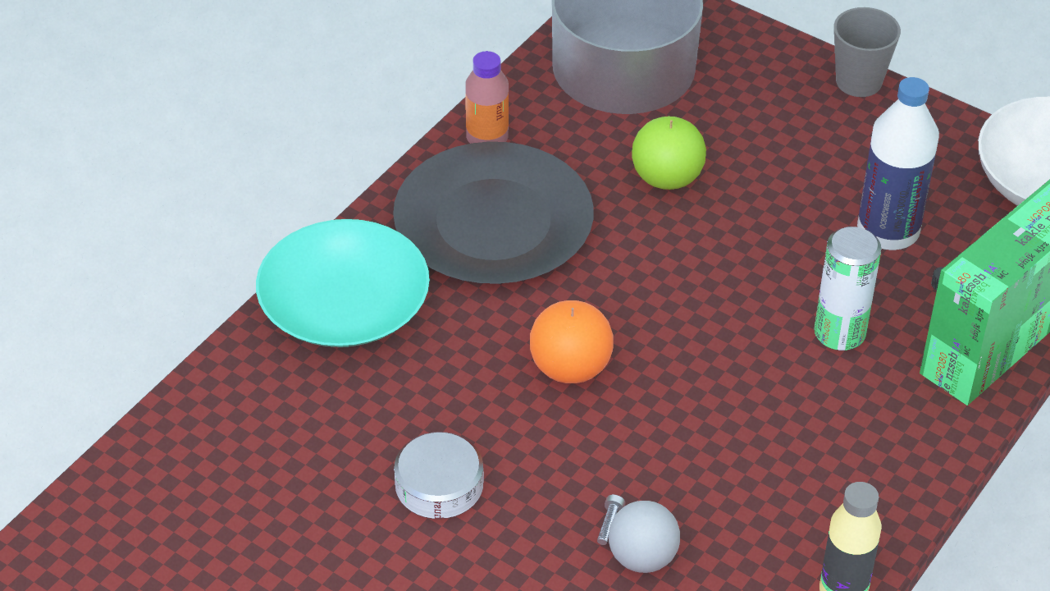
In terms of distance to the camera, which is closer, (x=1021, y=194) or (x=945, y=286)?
(x=945, y=286)

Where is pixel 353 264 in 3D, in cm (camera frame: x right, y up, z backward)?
(-18.0, 3.2, -234.3)

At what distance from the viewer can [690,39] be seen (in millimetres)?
2477

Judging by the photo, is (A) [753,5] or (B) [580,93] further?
(A) [753,5]

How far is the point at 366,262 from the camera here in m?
2.342

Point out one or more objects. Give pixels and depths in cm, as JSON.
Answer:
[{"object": "plate", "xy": [494, 212], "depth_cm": 240.1}, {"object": "bowl", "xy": [342, 282], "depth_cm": 232.8}]

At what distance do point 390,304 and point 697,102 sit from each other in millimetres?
462

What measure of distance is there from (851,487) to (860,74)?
67.9cm

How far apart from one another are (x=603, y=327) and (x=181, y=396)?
1.400 feet

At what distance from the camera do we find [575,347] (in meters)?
2.187

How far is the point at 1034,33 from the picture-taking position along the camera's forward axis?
3.845m

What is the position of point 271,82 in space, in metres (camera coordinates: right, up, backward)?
(-0.426, 0.358, -3.745)

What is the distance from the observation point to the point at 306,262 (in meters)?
2.335

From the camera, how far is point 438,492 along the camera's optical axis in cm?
210.3

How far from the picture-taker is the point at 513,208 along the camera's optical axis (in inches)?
94.69

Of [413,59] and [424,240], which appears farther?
[413,59]

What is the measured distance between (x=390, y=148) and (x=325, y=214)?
180 millimetres

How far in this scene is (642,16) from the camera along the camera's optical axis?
2614 millimetres
